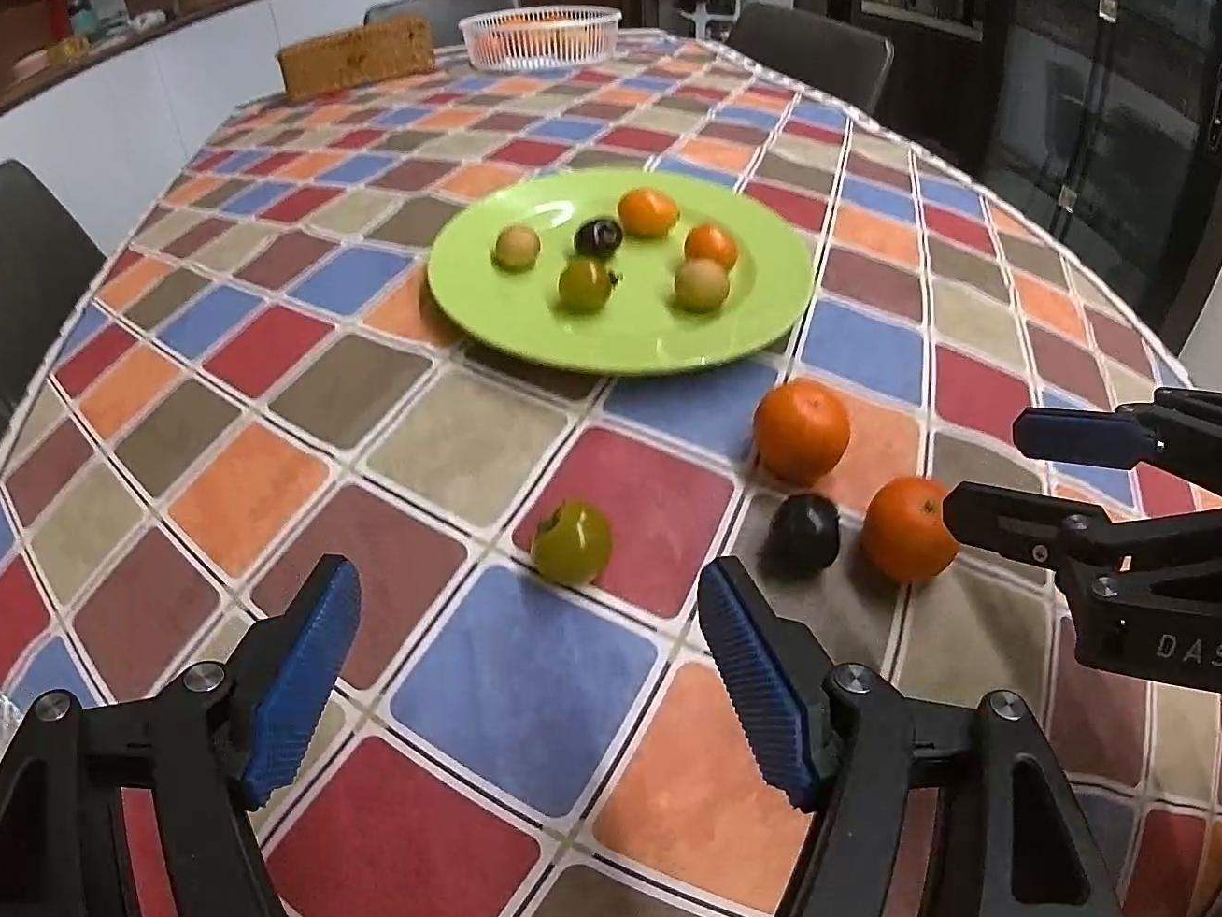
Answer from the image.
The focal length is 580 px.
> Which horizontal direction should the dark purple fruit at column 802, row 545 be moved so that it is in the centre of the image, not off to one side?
left
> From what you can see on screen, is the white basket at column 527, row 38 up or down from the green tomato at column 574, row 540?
up
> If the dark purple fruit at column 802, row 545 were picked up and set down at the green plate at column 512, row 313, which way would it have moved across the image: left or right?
left
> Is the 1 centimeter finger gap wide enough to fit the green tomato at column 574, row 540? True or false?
false
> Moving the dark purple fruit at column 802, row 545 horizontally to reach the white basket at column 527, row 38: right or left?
left
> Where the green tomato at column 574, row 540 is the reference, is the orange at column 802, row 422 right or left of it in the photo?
right
